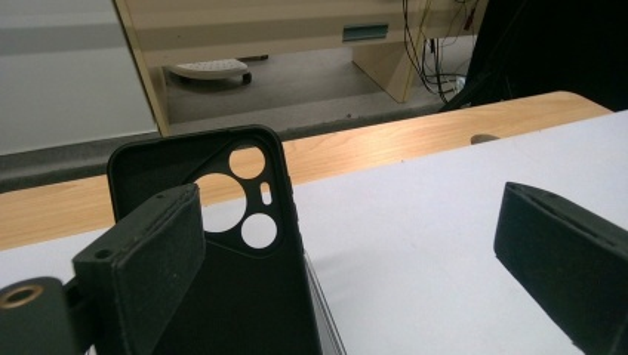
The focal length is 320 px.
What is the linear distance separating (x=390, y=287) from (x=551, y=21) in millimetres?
1419

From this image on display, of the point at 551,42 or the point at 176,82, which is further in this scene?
the point at 176,82

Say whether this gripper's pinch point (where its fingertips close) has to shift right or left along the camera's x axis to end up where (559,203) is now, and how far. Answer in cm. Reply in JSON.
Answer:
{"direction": "right", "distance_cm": 4.2}

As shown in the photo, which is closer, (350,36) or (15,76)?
(15,76)

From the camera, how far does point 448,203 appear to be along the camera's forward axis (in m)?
0.30

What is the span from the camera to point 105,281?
5.7cm

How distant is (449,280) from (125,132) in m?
1.35

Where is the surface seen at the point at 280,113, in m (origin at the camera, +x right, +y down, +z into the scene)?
(-0.169, -0.315, 1.586)

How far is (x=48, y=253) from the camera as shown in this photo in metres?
0.24

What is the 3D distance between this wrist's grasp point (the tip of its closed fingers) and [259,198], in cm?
6.1

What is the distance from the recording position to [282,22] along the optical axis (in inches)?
49.12

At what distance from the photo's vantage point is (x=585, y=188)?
32.2cm

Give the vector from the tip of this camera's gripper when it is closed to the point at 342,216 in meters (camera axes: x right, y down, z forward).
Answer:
(0.015, 0.027, 0.169)

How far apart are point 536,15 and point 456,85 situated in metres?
0.59

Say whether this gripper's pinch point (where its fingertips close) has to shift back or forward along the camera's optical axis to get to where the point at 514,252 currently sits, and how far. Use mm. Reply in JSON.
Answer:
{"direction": "back", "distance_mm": 37}

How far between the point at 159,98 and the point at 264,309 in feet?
4.54

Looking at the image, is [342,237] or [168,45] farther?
[168,45]

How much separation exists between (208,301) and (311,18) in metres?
1.32

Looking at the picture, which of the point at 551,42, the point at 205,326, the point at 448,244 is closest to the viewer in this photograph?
the point at 205,326

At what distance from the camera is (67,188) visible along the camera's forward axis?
31.5cm

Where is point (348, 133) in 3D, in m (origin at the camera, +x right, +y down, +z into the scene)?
(0.043, -0.055, 0.410)

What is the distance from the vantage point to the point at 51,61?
102.1cm

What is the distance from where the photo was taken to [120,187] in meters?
0.15

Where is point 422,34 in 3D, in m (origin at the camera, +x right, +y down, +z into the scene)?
(0.501, -0.663, 1.487)

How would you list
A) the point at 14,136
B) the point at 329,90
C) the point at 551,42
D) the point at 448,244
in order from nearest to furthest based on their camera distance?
the point at 448,244 → the point at 14,136 → the point at 551,42 → the point at 329,90

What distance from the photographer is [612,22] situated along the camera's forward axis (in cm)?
110.5

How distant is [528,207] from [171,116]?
1.66 m
